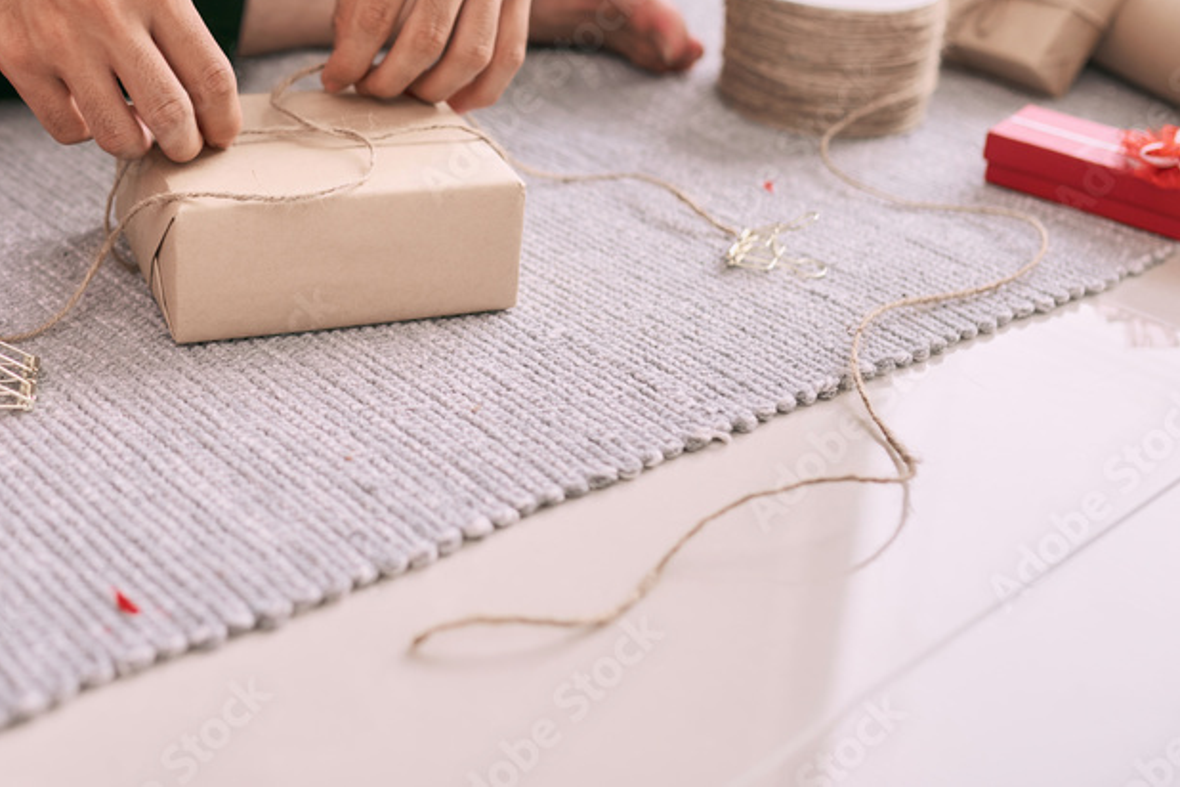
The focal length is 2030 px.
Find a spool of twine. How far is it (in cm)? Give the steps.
Pixel: (833, 39)
Edge pixels: (726, 33), (940, 42)
Size in pixels = √((940 - 726)² + (42 - 33)²) = 214 px
Real size ≈ 11.5 cm
Depth = focal length × real size / size in pixels = 2030 × 11.5 / 214 = 109.1 cm
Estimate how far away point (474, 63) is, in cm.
88.6
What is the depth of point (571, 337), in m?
0.88
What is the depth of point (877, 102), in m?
1.09
